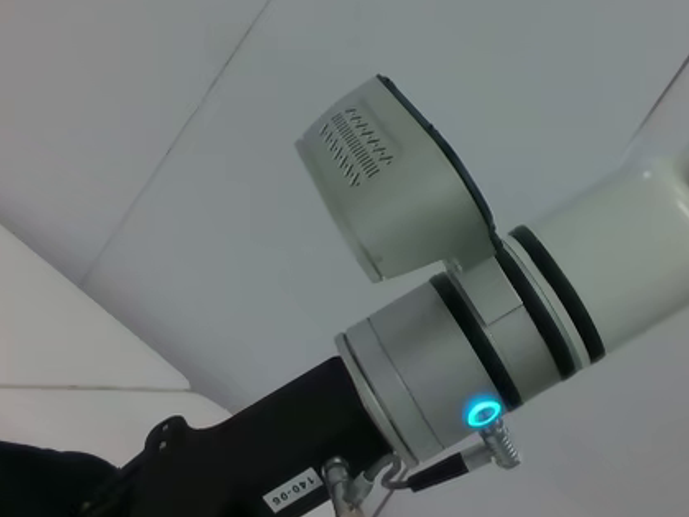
Question: Distance of point x=86, y=170 from the lens? Reply in plain English.
Answer: Approximately 101.4 cm.

Question: How far is point x=589, y=433 from where the picture was taken? Reply in plain English.
Answer: Somewhere near 86.1 cm.

Question: Say the depth of point x=171, y=484. Reply in plain English.
Answer: Roughly 40.6 cm from the viewpoint.

Question: Where along the depth axis is point x=129, y=269, counting from the camera? Reply in plain English.
Answer: 99.4 cm from the camera.

Question: depth of point x=416, y=20
Reply in plain English.
Answer: I'd estimate 93.3 cm.

Question: I wonder if point x=110, y=254 is further away from the camera than point x=653, y=443.
Answer: yes

